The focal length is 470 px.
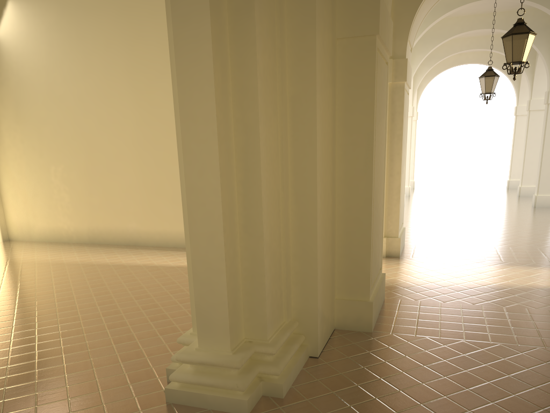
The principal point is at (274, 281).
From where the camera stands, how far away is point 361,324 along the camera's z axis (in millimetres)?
6233

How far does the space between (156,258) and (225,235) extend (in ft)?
23.1

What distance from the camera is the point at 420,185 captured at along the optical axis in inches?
1082

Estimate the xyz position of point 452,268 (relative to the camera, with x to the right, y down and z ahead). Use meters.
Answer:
(3.50, -0.27, 9.28)

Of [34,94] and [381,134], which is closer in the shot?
[381,134]

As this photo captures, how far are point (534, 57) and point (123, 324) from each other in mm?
20334

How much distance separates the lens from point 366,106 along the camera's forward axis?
18.2ft

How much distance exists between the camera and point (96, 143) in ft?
39.6

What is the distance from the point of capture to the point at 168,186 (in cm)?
1172

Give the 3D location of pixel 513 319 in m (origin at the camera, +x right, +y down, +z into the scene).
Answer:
(3.31, 0.52, 6.53)

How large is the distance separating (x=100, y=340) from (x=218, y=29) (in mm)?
4134

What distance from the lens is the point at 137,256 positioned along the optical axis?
1118 centimetres

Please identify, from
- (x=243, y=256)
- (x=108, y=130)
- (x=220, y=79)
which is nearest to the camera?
(x=220, y=79)

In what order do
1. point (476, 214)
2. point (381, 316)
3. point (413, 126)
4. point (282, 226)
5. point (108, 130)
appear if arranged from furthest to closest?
point (413, 126) → point (476, 214) → point (108, 130) → point (381, 316) → point (282, 226)

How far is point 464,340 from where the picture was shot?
5.87m

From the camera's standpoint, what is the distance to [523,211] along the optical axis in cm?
1631

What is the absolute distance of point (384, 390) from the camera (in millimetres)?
4751

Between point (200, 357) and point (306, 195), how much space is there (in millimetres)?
2027

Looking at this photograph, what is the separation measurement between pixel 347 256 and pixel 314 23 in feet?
8.93

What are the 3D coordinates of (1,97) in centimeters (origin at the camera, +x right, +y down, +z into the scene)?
(-735, -495, 1264)

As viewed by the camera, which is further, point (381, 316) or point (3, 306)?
point (3, 306)

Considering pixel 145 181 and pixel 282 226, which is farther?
pixel 145 181

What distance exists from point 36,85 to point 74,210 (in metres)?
3.28
